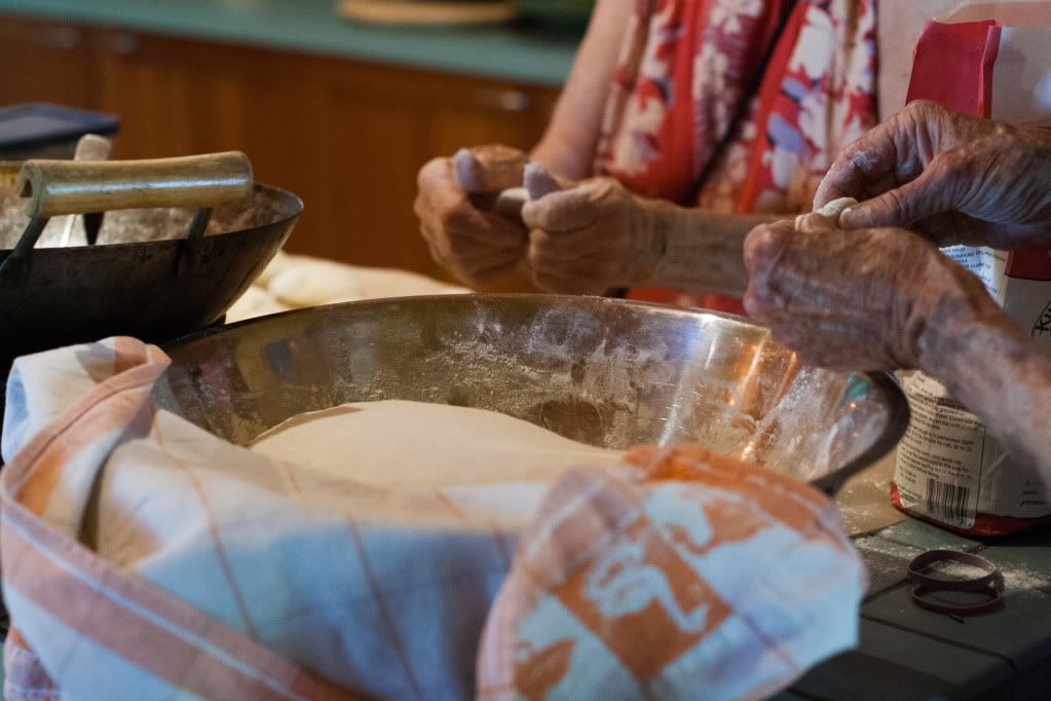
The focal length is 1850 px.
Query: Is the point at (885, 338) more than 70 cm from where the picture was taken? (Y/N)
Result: Y
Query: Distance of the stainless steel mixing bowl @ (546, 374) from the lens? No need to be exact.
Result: 97 cm
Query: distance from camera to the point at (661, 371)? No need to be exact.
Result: 96 cm
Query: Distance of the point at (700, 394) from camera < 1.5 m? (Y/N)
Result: Y
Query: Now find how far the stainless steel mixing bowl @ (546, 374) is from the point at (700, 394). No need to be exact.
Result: 8 cm
